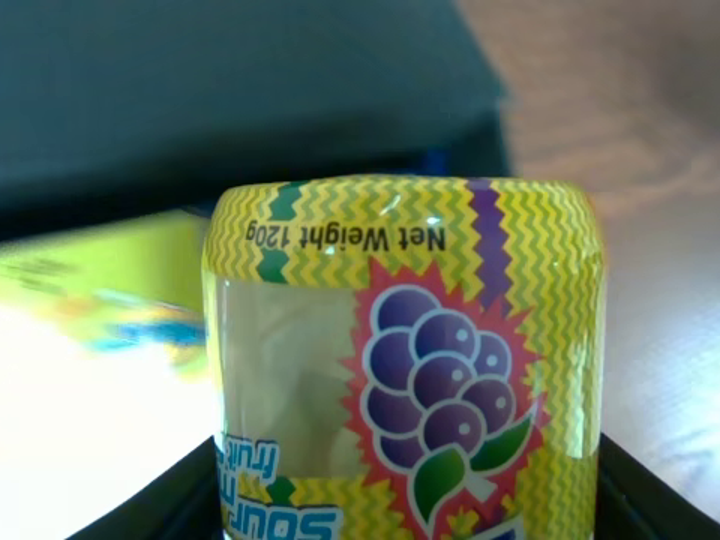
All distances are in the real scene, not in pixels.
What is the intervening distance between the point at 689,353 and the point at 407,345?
33.2 cm

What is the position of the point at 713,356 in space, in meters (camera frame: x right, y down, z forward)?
(0.245, 0.060, 0.314)

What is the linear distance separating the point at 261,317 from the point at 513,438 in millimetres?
36

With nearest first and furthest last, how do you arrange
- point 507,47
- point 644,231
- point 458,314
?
point 458,314, point 507,47, point 644,231

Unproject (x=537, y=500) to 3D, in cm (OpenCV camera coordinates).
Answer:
(2.4, 3.1, 6.2)

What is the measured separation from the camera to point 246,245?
66 mm

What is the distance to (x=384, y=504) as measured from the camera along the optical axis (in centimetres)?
6.0

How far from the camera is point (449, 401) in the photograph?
2.36 inches

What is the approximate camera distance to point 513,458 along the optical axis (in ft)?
0.201

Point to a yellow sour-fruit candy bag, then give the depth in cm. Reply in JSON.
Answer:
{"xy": [404, 360], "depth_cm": 6.0}

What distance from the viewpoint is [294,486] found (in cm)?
6.2

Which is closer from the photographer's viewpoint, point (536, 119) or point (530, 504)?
point (530, 504)

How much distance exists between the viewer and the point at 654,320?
29.9 centimetres

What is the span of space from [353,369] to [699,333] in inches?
13.48

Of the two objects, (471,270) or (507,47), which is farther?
(507,47)

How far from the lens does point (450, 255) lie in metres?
0.060

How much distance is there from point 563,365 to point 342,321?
0.030m

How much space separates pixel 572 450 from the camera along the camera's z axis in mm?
64
